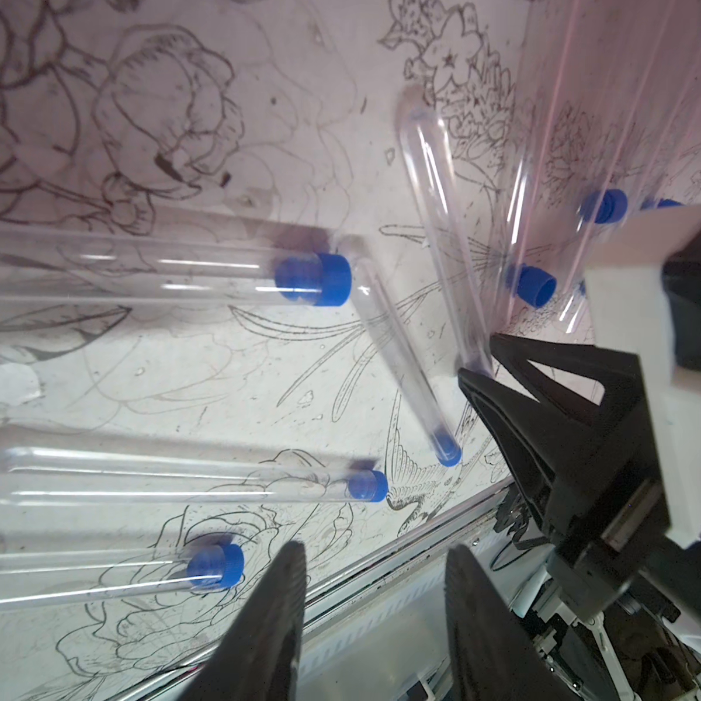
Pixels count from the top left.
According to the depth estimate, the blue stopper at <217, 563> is 6.4 inches from the camera.
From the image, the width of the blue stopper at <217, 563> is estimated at 0.9 inches.
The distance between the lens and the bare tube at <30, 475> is 4.3 inches.
